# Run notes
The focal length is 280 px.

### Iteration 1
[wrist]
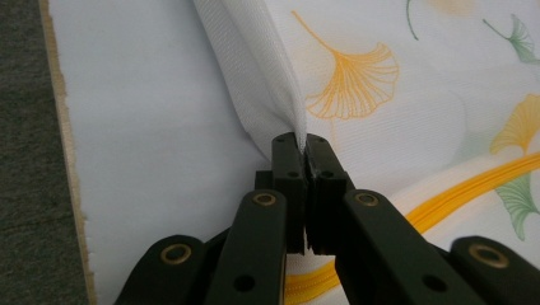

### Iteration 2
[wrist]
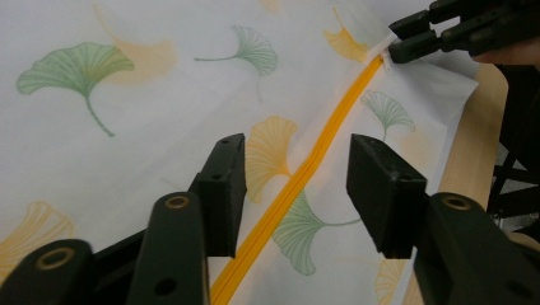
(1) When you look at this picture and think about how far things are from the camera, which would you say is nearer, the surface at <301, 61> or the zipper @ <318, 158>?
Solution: the zipper @ <318, 158>
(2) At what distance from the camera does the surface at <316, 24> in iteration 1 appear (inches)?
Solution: about 6.2 in
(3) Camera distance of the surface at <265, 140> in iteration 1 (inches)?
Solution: about 4.6 in
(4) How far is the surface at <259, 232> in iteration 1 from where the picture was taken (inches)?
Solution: about 2.4 in
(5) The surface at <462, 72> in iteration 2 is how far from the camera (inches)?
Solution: about 12.6 in
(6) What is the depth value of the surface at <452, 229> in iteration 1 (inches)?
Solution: about 6.4 in
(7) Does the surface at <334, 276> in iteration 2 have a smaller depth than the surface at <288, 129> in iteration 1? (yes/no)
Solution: no
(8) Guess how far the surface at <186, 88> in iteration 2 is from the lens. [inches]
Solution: about 6.8 in
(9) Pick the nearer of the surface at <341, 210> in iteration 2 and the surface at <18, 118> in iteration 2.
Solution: the surface at <18, 118> in iteration 2
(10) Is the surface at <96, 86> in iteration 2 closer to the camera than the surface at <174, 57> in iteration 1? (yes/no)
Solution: no
